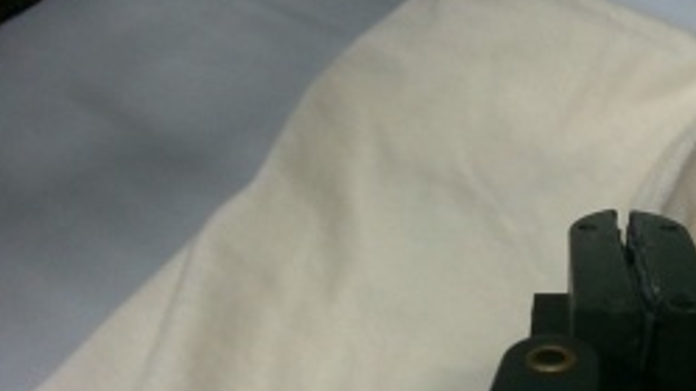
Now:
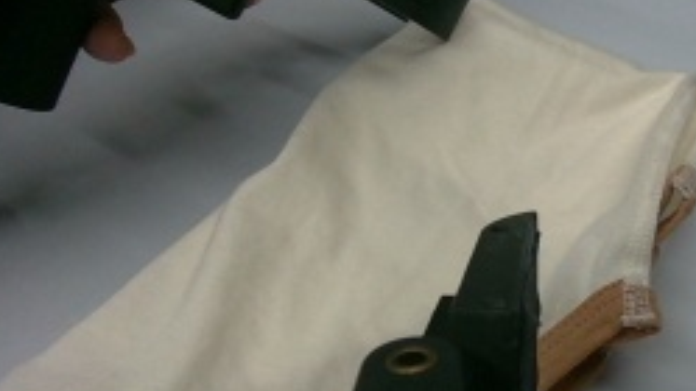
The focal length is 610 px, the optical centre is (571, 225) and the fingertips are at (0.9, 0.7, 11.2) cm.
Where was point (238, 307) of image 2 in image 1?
[211, 378]
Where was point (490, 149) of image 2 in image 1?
[518, 149]
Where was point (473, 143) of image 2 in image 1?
[496, 143]
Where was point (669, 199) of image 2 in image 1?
out of view
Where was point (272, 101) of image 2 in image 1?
[246, 101]
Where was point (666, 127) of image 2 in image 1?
out of view
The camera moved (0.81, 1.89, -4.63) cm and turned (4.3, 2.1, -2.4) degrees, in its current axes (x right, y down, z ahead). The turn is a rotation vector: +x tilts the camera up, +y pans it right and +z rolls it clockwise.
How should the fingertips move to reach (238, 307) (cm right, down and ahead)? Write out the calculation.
In image 1: (211, 378)
Lens distortion: small
With the camera's turn undone = (211, 378) rotated by (-4.3, -2.1, 2.4) degrees = (165, 415)
Parallax in y = 415 - 307 = 108 px
Pixels from centre = 415 - 225 = 190 px
Depth = (focal length * move down - pixels from centre * move ahead) / parallax = (610 * 1.89 - 190 * (-4.63)) / 108 = (1152.9 - (-879.7)) / 108 = 2032.6 / 108 = 18.8 cm
Right of the camera: about -10.4 cm
Down from the camera: about 2.6 cm
Offset = (right, down, depth) - fingertips = (-10.4, 2.6, 18.8) - (0.9, 0.7, 11.2) = (-11.3, 1.9, 7.6) cm
Would closing now pinch that exact spot? no
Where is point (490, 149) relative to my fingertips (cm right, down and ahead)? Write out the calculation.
In image 1: (518, 149)
Lens distortion: small
With the camera's turn undone = (518, 149) rotated by (-4.3, -2.1, 2.4) degrees = (498, 192)
Parallax in y = 192 - 149 = 43 px
Pixels from centre = 192 - 225 = -33 px
Depth = (focal length * move down - pixels from centre * move ahead) / parallax = (610 * 1.89 - (-33) * (-4.63)) / 43 = (1152.9 - 152.79) / 43 = 1000.11 / 43 = 23.3 cm
Right of the camera = (x - centre x) * depth / focal length = (490 - 571) * 23.3 / 610 = -3.1 cm
Down from the camera = (y - centre y) * depth / focal length = (149 - 225) * 23.3 / 610 = -2.9 cm
Offset = (right, down, depth) - fingertips = (-3.1, -2.9, 23.3) - (0.9, 0.7, 11.2) = (-4.0, -3.6, 12.1) cm
Would closing now pinch that exact spot? no
